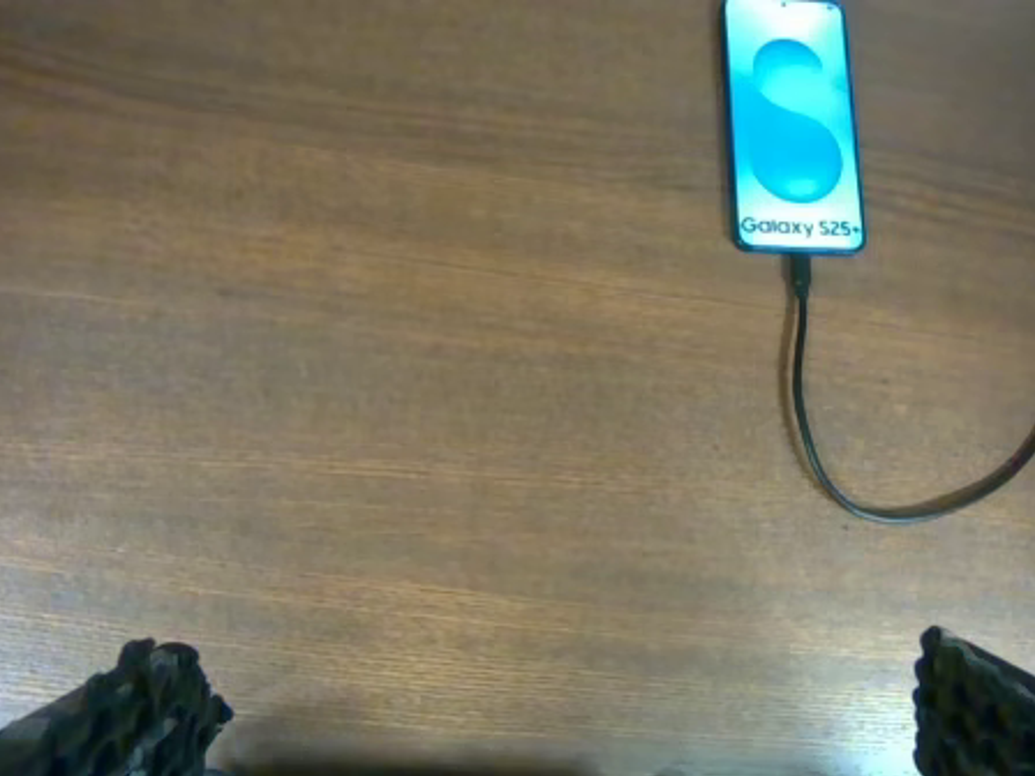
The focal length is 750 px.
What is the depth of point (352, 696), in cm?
34.9
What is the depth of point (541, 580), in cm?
37.0
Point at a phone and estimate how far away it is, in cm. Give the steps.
Location: (791, 102)
Opposite edges: (730, 129), (855, 123)
Span in pixels = sqrt((855 - 730)^2 + (129 - 123)^2) = 125 px
Actual span ≈ 7.5 cm
Distance from the camera = focal length * actual span / span in pixels = 750 * 7.5 / 125 = 45.0 cm
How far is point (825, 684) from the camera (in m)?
0.382
